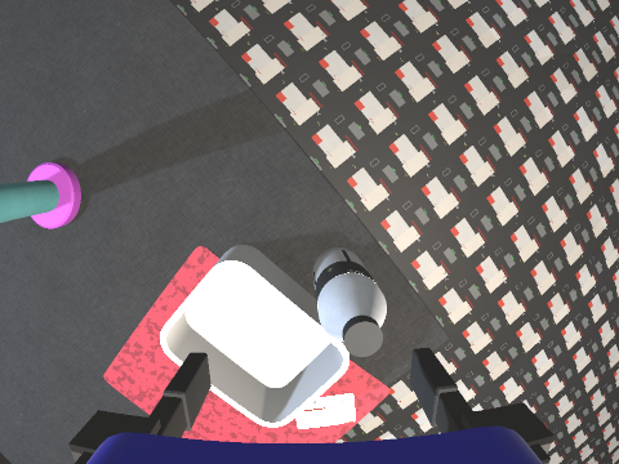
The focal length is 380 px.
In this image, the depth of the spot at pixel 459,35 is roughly 41 inches.
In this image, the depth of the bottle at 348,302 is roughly 12 inches.
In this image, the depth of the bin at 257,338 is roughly 19 inches.
